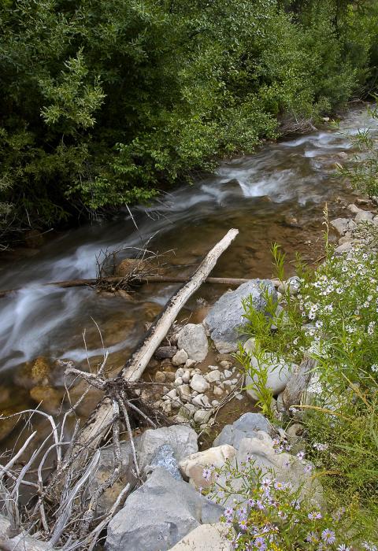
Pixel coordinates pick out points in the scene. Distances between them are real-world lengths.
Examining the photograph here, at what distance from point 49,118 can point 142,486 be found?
175 inches

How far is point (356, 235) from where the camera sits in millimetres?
6016

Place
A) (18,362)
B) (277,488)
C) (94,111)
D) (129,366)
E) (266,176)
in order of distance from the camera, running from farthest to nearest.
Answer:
(266,176) > (94,111) > (18,362) > (129,366) > (277,488)

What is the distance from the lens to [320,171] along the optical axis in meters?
9.24

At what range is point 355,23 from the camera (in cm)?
1561

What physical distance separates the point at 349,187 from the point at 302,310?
17.1 feet

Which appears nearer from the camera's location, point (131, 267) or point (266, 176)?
point (131, 267)

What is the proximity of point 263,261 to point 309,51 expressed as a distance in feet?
32.4

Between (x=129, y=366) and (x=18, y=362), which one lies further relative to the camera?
(x=18, y=362)

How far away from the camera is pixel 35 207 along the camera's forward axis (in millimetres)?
6578

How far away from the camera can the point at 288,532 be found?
191cm

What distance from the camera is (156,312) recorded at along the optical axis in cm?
517

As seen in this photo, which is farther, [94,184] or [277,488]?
[94,184]

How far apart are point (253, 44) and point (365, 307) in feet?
31.6

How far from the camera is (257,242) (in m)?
6.52

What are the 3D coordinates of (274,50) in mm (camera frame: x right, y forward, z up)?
(2214, 10625, 5825)

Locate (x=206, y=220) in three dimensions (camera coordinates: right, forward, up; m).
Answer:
(0.33, 7.56, 1.02)

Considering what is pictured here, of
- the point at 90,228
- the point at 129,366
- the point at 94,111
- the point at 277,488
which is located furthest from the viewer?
the point at 90,228

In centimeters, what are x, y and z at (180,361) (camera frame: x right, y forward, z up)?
(-9, 423, -89)

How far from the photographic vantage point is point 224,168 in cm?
975

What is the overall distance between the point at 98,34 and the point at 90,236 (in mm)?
3111

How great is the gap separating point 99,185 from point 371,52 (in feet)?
51.6

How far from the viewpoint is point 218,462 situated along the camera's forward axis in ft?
8.54
